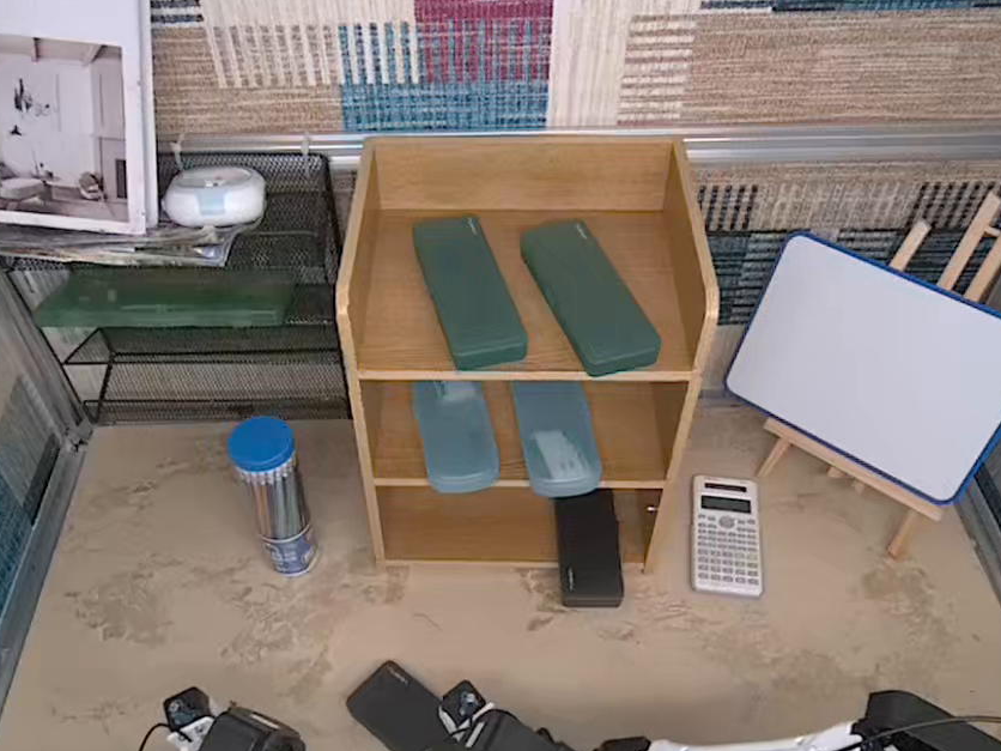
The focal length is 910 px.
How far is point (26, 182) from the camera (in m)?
0.829
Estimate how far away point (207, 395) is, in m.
1.242
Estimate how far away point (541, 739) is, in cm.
70.0
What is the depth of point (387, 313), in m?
0.874
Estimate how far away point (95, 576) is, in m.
1.076
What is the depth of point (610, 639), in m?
1.012
